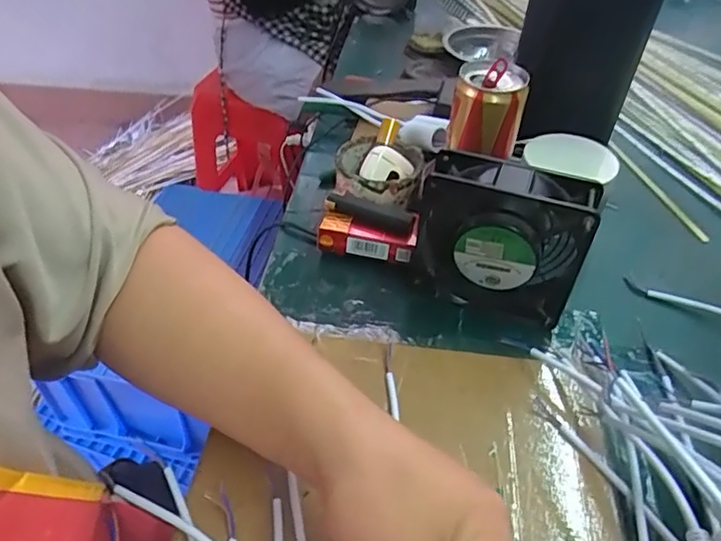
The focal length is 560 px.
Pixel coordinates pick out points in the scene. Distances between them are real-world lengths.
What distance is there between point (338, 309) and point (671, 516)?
262 millimetres

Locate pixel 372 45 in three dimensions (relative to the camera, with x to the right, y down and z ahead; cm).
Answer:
(1.8, -34.2, 85.3)

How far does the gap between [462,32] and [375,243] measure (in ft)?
1.484

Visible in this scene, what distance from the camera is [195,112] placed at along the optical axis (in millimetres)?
1330

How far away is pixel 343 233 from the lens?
47.3cm

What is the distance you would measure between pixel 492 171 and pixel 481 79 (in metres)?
0.085

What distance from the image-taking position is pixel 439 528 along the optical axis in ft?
0.773

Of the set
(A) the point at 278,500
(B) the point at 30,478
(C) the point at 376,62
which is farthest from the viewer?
(C) the point at 376,62

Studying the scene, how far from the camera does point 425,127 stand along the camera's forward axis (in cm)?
55.4

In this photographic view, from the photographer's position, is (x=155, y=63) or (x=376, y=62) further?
(x=155, y=63)

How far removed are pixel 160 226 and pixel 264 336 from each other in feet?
0.377

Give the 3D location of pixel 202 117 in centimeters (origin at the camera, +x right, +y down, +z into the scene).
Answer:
(-37.6, -36.4, 133.1)

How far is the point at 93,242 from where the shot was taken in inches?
12.50

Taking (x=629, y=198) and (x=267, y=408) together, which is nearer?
(x=267, y=408)

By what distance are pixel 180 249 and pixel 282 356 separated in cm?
11.4

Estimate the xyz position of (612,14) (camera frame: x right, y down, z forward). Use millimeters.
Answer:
(231, -235, 515)

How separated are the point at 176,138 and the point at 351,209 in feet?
4.528

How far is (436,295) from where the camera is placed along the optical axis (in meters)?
0.469

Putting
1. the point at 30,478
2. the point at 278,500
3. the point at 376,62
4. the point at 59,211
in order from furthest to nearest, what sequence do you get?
1. the point at 376,62
2. the point at 278,500
3. the point at 59,211
4. the point at 30,478

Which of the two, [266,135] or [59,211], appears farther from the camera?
[266,135]

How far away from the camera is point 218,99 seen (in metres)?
1.268

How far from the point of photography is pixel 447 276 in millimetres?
459

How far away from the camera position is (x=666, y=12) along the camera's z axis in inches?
41.62
